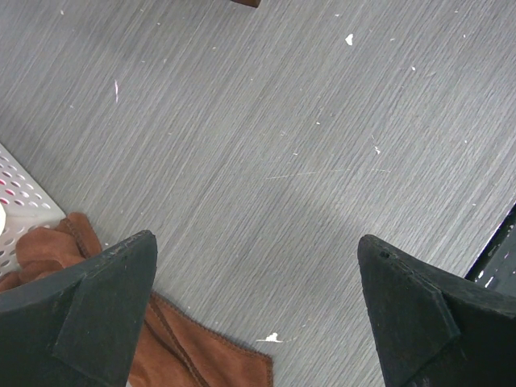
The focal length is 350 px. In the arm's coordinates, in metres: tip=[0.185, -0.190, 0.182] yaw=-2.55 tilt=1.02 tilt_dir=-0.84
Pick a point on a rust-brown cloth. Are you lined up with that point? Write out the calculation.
Rust-brown cloth: pixel (185, 356)
Going straight down, the gripper lands at: (299, 240)
Gap right in the image ≈ -0.100 m
Gap up in the image ≈ -0.103 m
Image right, in the arm's axes = (cos(yaw), sin(yaw)) = (cos(-2.55), sin(-2.55)) = (-0.830, -0.558)
Image up, in the arm's axes = (-sin(yaw), cos(yaw)) = (0.558, -0.830)
Move = gap right × image right + gap up × image up = -0.100 × (-0.830, -0.558) + (-0.103) × (0.558, -0.830) = (0.026, 0.141) m
Goal = tip + move = (0.185, -0.190) + (0.026, 0.141) = (0.211, -0.049) m
Distance to move = √(0.026² + 0.141²) = 0.143 m
Lined up (within 0.02 m)? 0.143 ≥ 0.02, so no
